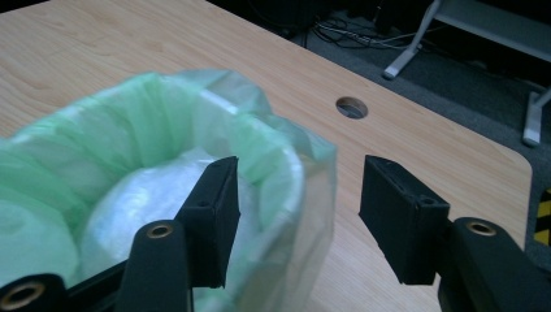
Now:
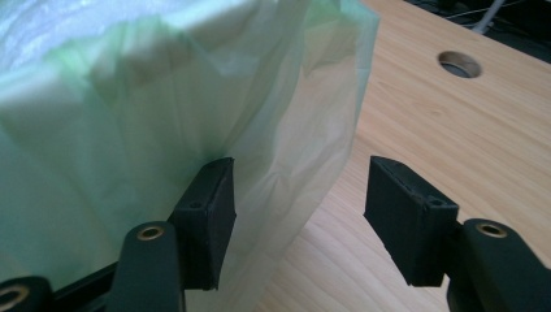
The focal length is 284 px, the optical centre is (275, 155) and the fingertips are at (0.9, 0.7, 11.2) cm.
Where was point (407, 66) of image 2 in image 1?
[311, 112]
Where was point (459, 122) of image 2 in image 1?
[345, 156]
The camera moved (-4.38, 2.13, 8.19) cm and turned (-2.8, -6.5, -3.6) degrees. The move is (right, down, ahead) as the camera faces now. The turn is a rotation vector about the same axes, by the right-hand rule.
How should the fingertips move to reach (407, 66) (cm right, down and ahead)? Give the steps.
Match in image 1: (311, 112)
Lens distortion: small
With the camera's turn undone = (311, 112) rotated by (2.8, 6.5, 3.6) degrees = (348, 100)
Shift in x = 348 - 407 = -59 px
Pixels from centre = 348 - 275 = 73 px
Depth = (focal length * move right - pixels from centre * move ahead) / shift = (284 * (-4.38) - 73 * 8.19) / (-59) = (-1243.92 - 597.87) / (-59) = -1841.79 / (-59) = 31.2 cm
Right of the camera: about 14.7 cm
Down from the camera: about -9.9 cm
Offset = (right, down, depth) - fingertips = (14.7, -9.9, 31.2) - (0.9, 0.7, 11.2) = (13.8, -10.6, 20.0) cm
Between the fingers? no
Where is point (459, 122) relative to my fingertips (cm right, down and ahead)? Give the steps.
Match in image 1: (345, 156)
Lens distortion: small
With the camera's turn undone = (345, 156) rotated by (2.8, 6.5, 3.6) degrees = (381, 147)
Shift in x = 381 - 459 = -78 px
Pixels from centre = 381 - 275 = 106 px
Depth = (focal length * move right - pixels from centre * move ahead) / shift = (284 * (-4.38) - 106 * 8.19) / (-78) = (-1243.92 - 868.14) / (-78) = -2112.06 / (-78) = 27.1 cm
Right of the camera: about 17.8 cm
Down from the camera: about -3.2 cm
Offset = (right, down, depth) - fingertips = (17.8, -3.2, 27.1) - (0.9, 0.7, 11.2) = (16.9, -3.9, 15.9) cm
Between the fingers? no
